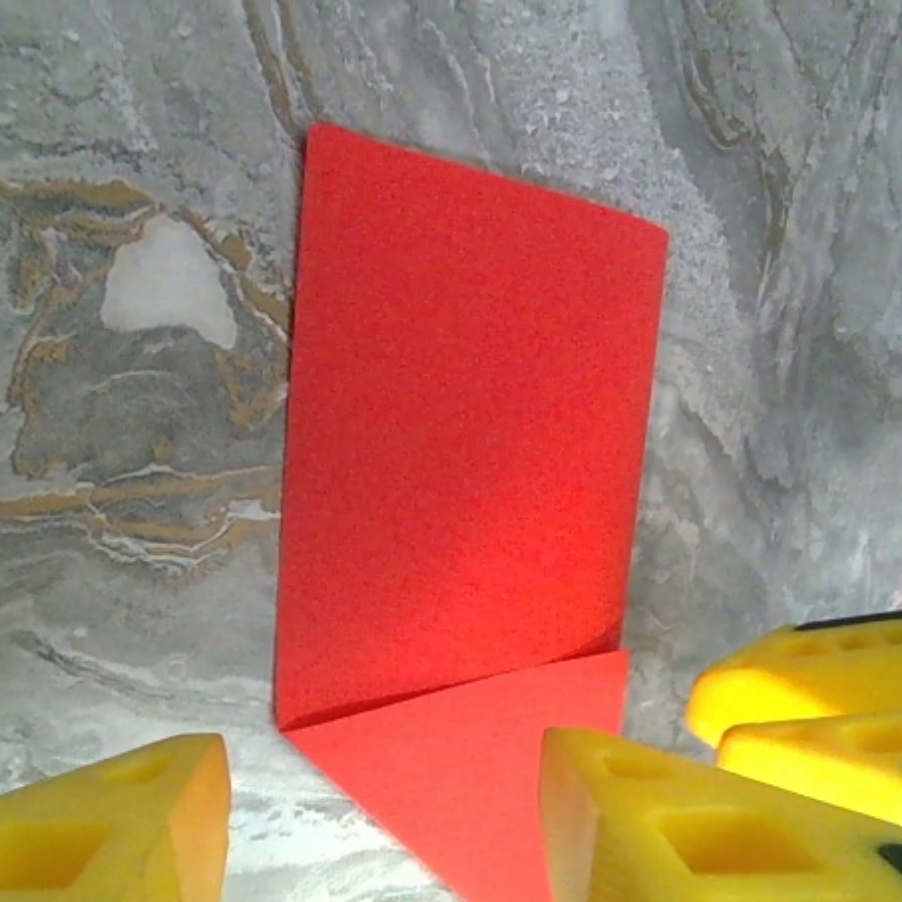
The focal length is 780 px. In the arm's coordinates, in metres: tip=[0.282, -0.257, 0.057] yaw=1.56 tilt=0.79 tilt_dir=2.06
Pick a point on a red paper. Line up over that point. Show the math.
Red paper: at (474, 327)
Going straight down, the gripper lands at: (203, 678)
Error right in the image ≈ 0.060 m
Error up in the image ≈ 0.059 m
Image right, in the arm's axes = (cos(yaw), sin(yaw)) = (cos(1.56), sin(1.56)) = (0.011, 1.000)
Image up, in the arm's axes = (-sin(yaw), cos(yaw)) = (-1.000, 0.011)
Move = error right × image right + error up × image up = 0.060 × (0.011, 1.000) + 0.059 × (-1.000, 0.011) = (-0.058, 0.061) m
New position = tip + move = (0.282, -0.257) + (-0.058, 0.061) = (0.224, -0.196) m
Length of the move = √((-0.058)² + 0.061²) = 0.084 m
Lined up before moving (within 0.02 m)? 0.084 ≥ 0.02, so no
